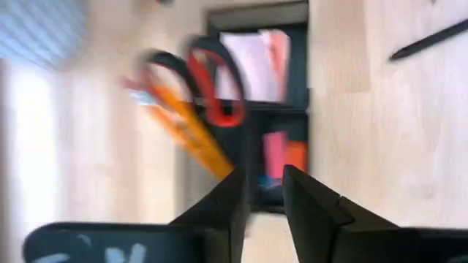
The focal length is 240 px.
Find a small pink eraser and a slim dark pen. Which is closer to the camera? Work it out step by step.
Small pink eraser: pixel (275, 139), depth ≈ 25.5 cm
Slim dark pen: pixel (457, 28), depth ≈ 22.9 cm
Comparison: 22.9 < 25.5
Closer: slim dark pen
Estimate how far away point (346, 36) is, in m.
0.252
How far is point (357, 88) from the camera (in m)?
0.250
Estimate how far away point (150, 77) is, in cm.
14.7
